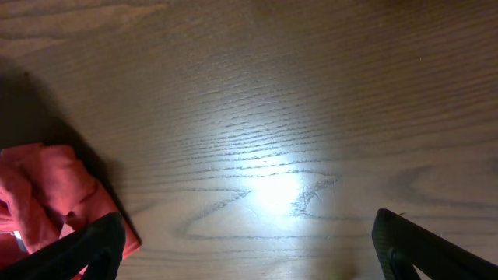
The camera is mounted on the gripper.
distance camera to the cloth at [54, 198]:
24.8cm
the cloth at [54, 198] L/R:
left
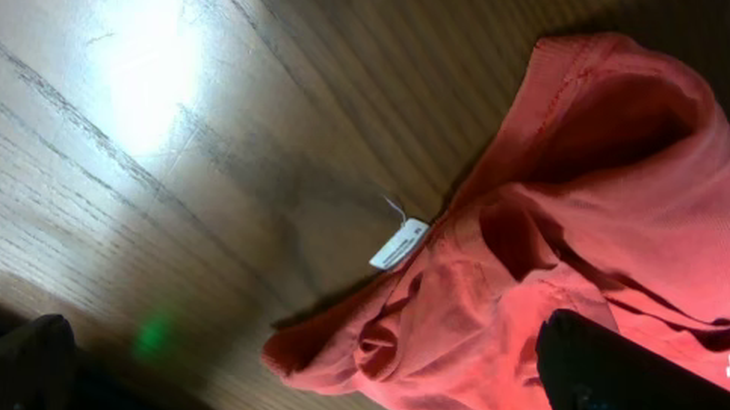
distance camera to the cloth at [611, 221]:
17.3cm
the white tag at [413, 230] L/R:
right
